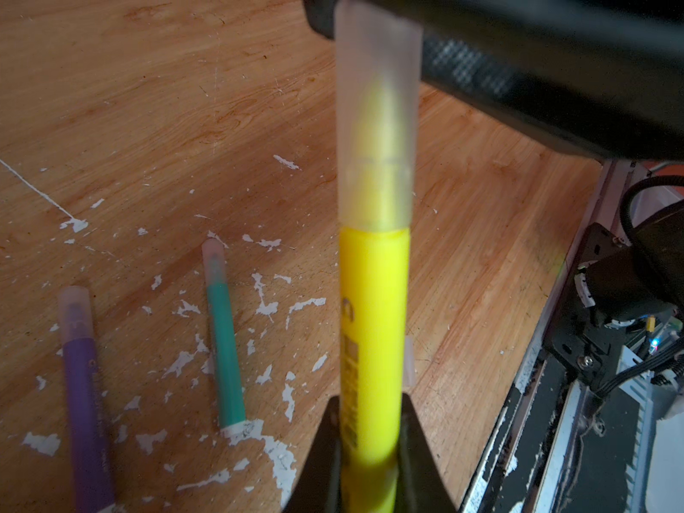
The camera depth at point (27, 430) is 7.4 inches.
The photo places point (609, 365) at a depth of 10.5 inches.
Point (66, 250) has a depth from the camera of 9.1 inches.
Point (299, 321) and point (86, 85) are 12.0 inches apart.
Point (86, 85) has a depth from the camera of 11.7 inches.
